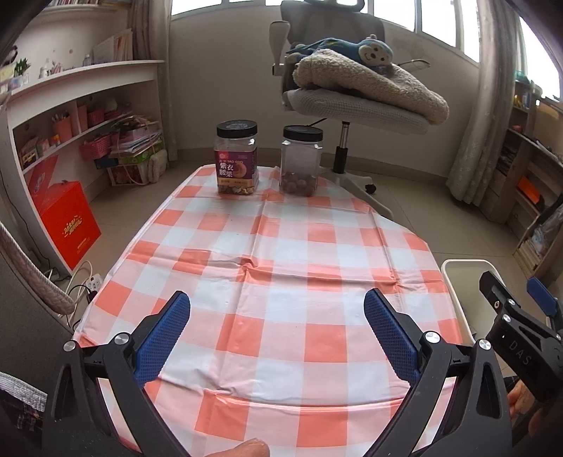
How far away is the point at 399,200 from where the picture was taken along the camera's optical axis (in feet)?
3.541

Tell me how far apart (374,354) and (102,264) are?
913 millimetres

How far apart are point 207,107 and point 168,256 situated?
116.2cm

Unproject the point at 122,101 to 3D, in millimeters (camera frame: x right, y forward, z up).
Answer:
(-1023, 958, 868)

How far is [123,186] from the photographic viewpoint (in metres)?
1.123

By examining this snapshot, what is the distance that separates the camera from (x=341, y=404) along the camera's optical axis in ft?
0.604

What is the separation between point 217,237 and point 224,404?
0.948 ft

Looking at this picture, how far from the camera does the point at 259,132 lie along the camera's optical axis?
49.29 inches

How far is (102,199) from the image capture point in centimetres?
101.0

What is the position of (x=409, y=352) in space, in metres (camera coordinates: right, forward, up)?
(0.050, 0.061, -0.045)

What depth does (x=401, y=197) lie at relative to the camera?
1109 millimetres

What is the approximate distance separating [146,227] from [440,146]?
1.711 metres

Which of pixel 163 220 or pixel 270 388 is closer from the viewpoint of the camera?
pixel 270 388

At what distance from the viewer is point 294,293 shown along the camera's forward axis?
1.023 ft

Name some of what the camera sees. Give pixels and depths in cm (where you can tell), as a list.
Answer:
- clear jar (300, 158)
- checked tablecloth (282, 266): 34.9 cm
- red box (69, 225)
- labelled nut jar (236, 158): 45.4 cm

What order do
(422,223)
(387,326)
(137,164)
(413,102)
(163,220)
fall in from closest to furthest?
(387,326), (163,220), (413,102), (422,223), (137,164)

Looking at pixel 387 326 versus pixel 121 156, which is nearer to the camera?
pixel 387 326

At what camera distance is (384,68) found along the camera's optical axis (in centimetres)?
51.2
